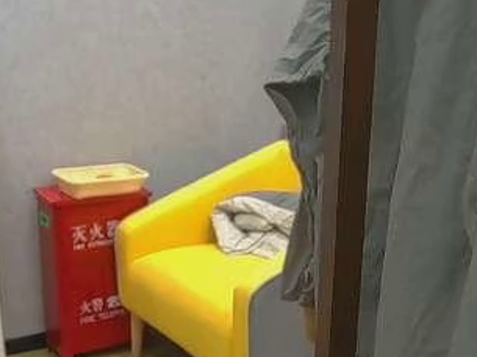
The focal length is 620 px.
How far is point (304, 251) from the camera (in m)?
0.92
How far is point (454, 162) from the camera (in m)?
0.56
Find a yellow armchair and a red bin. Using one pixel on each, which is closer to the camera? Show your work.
Yellow armchair: pixel (213, 299), depth ≈ 164.4 cm
Red bin: pixel (85, 315), depth ≈ 205.1 cm
Depths: 164.4 < 205.1
Answer: yellow armchair
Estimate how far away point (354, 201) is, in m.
0.65
